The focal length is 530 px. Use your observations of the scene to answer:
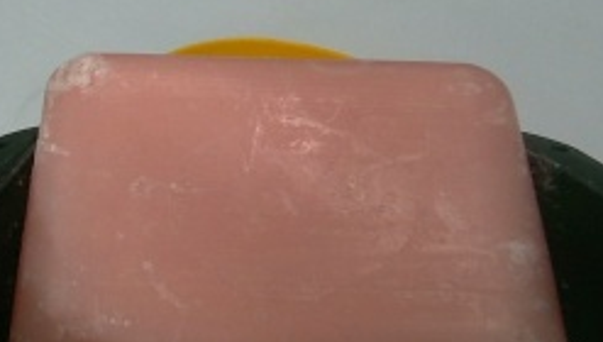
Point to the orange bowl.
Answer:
(259,50)

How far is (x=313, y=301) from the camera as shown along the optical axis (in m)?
0.072

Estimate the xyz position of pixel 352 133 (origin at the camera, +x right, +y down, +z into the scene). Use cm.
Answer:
(0.7, -0.6, 8.1)

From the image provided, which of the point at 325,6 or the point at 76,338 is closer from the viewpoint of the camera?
the point at 76,338

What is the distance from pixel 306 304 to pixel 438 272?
0.062 feet

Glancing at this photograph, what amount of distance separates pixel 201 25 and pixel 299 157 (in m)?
0.208

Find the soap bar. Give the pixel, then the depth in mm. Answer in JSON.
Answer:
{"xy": [284, 238], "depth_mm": 75}

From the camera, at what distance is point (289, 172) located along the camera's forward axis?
78 millimetres

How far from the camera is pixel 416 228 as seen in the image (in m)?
0.078

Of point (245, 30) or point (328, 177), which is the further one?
point (245, 30)

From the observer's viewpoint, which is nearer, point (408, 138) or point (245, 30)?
point (408, 138)

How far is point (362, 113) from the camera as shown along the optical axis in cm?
8.2

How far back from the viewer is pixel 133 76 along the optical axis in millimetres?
79

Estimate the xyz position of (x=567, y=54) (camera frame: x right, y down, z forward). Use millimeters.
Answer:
(116, -52, 248)

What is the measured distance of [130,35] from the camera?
26.6 centimetres

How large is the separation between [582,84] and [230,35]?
0.158 m

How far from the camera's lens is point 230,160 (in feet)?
0.252

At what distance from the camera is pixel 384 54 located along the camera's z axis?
0.825 ft

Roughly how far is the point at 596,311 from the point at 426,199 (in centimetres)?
2.7
